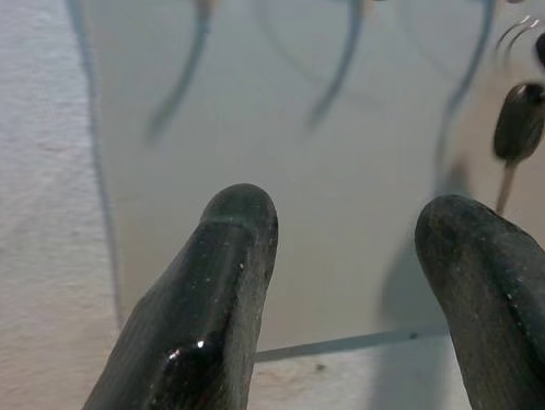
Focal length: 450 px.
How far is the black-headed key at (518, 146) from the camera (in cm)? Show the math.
Physical span ≈ 1.8 cm
Edges: (492, 139), (534, 151)
Span in the image = √((534 - 492)² + (151 - 139)²) = 44 px
Distance = focal length · physical span / span in the image = 450 · 1.8 / 44 = 18.4 cm
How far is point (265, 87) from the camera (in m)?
0.190
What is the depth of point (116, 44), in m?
0.171
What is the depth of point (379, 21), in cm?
19.5
